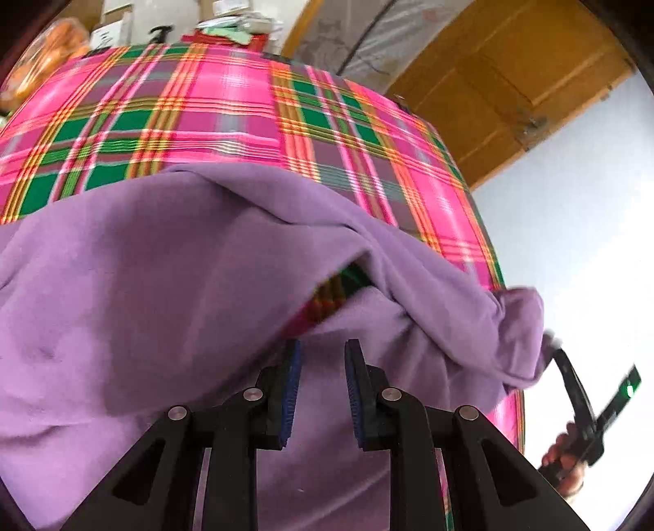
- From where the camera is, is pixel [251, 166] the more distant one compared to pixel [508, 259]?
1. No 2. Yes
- 1
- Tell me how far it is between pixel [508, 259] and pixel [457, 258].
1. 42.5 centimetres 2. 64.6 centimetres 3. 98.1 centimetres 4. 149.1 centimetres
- 3
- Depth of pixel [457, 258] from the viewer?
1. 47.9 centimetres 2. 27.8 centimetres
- 2
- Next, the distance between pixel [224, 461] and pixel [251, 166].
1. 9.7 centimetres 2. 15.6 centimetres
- 2
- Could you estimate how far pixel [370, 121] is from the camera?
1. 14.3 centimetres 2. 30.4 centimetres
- 2
